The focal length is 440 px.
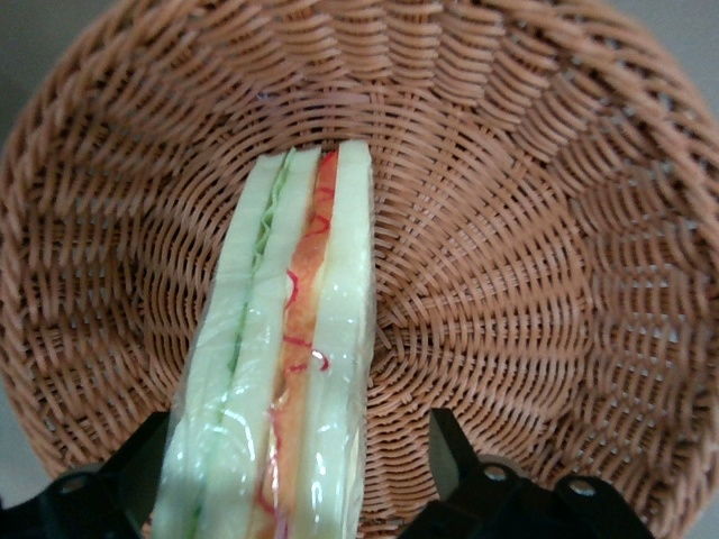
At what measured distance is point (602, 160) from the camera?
0.15 metres

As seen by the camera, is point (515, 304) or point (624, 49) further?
point (515, 304)

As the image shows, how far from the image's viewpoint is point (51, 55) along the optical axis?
20.0cm

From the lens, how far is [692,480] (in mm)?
157

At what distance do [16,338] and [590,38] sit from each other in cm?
23.8

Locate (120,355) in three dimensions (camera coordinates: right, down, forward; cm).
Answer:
(-12.0, 4.0, 21.6)

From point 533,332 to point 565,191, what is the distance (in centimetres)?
6.2

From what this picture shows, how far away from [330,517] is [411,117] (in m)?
0.15

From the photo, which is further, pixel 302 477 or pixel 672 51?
pixel 672 51

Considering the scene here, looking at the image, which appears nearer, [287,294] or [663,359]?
[287,294]

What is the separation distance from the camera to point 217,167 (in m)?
0.19

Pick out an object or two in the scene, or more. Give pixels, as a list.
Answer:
- clear-wrapped sandwich [299, 371]

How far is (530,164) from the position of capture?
0.18 metres

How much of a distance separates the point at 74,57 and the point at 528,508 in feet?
0.63

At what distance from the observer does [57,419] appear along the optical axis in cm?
19.6

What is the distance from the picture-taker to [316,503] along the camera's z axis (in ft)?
0.37

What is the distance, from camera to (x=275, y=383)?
0.12 meters

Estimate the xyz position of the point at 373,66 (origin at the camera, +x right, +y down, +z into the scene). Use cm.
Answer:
(0.4, -8.0, 16.7)
